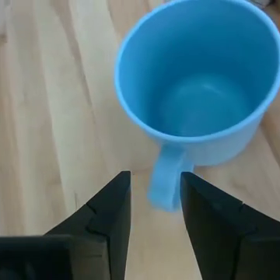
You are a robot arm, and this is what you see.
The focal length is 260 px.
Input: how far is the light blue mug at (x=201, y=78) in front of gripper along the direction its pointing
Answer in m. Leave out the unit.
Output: 0.122
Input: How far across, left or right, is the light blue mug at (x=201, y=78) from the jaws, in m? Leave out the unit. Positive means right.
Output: +0.042
